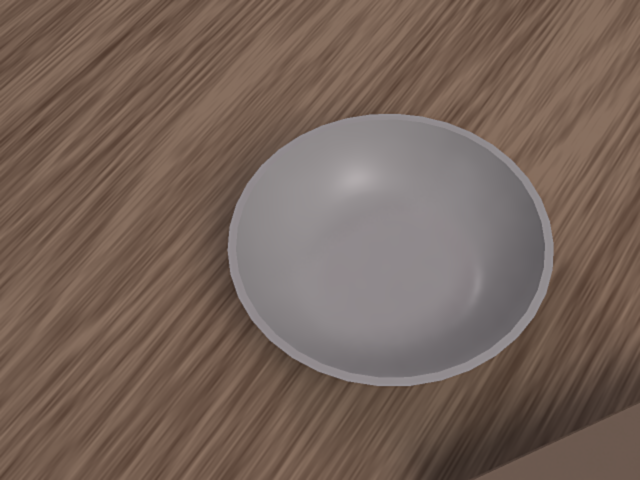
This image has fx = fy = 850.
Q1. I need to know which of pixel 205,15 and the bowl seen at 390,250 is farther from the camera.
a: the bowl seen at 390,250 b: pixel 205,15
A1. b

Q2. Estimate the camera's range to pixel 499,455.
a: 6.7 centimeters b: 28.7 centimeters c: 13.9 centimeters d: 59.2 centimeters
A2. b

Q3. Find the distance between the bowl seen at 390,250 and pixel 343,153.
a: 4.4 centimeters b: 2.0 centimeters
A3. a

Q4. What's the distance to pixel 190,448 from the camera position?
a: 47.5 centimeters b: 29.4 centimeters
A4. b

